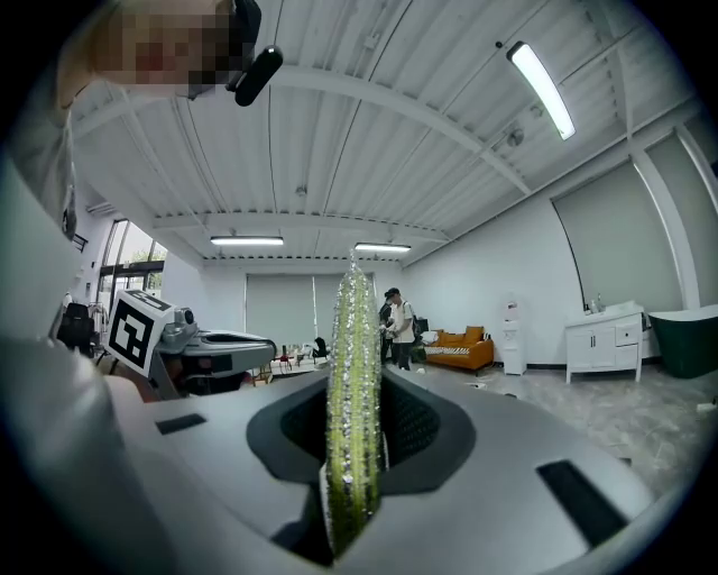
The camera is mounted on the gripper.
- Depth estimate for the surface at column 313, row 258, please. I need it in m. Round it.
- Looks like 4.32 m.
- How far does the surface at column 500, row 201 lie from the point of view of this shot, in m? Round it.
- Maybe 2.27 m.
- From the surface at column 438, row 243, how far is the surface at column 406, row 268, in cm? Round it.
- Roughly 153 cm in a straight line.
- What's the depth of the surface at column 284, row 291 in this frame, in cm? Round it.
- It's 414 cm away.
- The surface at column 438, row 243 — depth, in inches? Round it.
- The camera is 147 in from the surface at column 438, row 243.
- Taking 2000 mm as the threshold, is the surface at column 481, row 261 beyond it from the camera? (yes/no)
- yes
